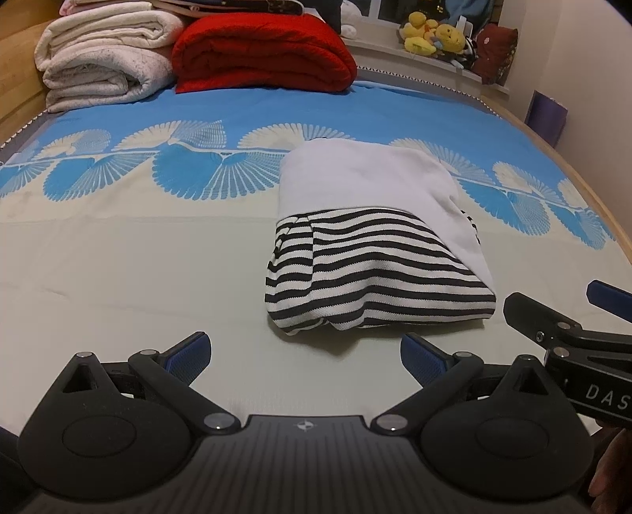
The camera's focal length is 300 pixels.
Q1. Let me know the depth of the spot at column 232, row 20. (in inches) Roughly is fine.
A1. 24 in

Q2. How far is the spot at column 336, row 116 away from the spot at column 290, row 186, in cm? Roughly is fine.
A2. 45 cm

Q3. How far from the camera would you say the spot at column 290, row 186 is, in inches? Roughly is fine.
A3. 13 in

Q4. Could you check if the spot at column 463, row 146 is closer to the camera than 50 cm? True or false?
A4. False

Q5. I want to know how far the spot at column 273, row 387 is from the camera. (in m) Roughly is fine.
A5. 0.25 m

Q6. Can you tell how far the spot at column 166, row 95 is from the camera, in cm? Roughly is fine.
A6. 72 cm

